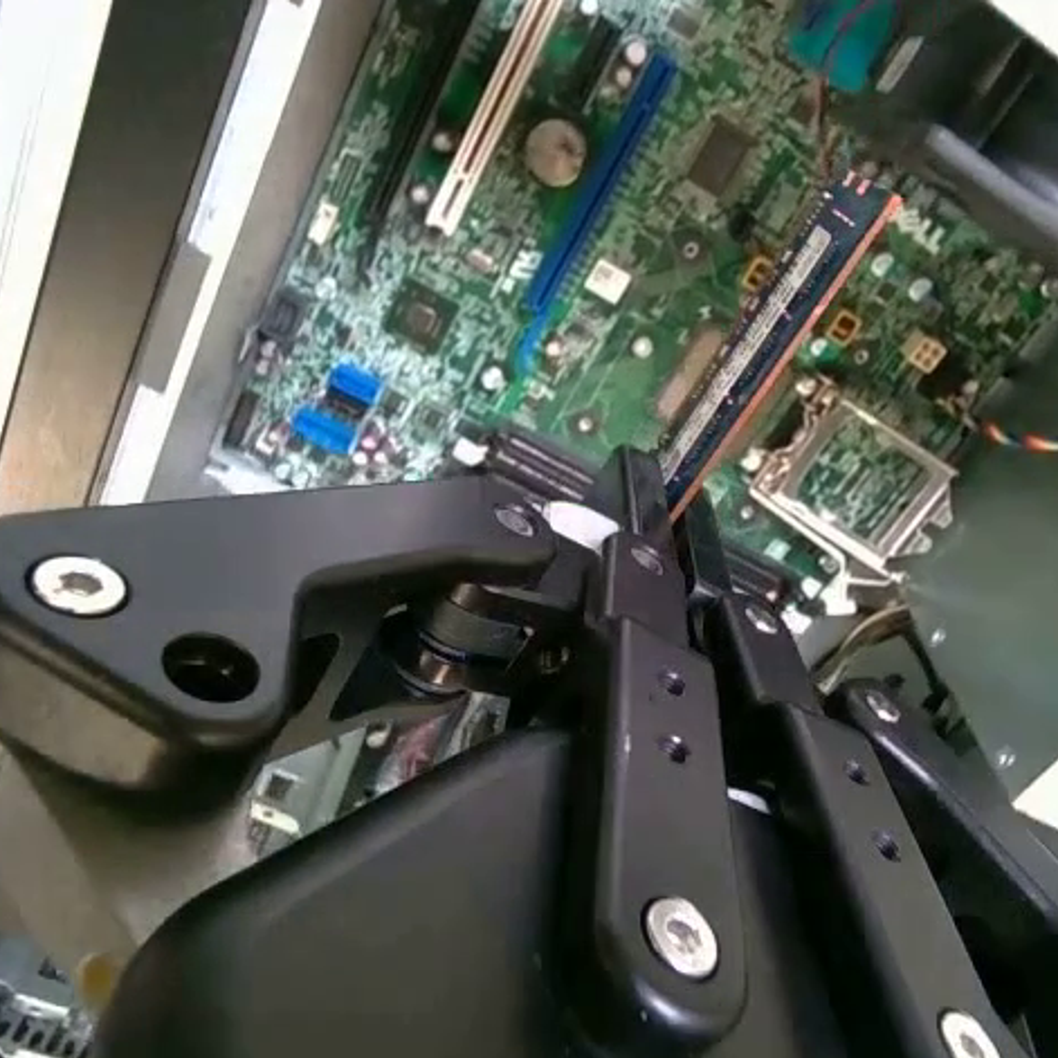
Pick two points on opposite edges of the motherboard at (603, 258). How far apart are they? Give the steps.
Physical span ≈ 26.1 cm
Edges: (313, 193), (1023, 354)
Apparent span = sqrt((1023 - 313)^2 + (354 - 193)^2) = 728 px
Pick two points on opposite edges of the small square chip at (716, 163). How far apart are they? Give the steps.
Physical span ≈ 2.2 cm
Edges: (704, 189), (735, 127)
Apparent span = sqrt((735 - 704)^2 + (189 - 127)^2) = 69 px
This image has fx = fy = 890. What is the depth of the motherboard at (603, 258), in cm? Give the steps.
Depth = focal length * physical span / apparent span = 890 * 26.1 / 728 = 31.9 cm
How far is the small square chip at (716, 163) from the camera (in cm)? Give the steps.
Depth = focal length * physical span / apparent span = 890 * 2.2 / 69 = 28.4 cm
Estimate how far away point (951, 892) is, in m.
0.10
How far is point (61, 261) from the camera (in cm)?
16.1
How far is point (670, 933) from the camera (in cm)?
6.3
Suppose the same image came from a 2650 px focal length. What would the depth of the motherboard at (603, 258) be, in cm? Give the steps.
Depth = focal length * physical span / apparent span = 2650 * 26.1 / 728 = 95.0 cm
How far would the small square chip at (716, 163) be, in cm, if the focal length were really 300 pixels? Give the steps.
Depth = focal length * physical span / apparent span = 300 * 2.2 / 69 = 9.6 cm
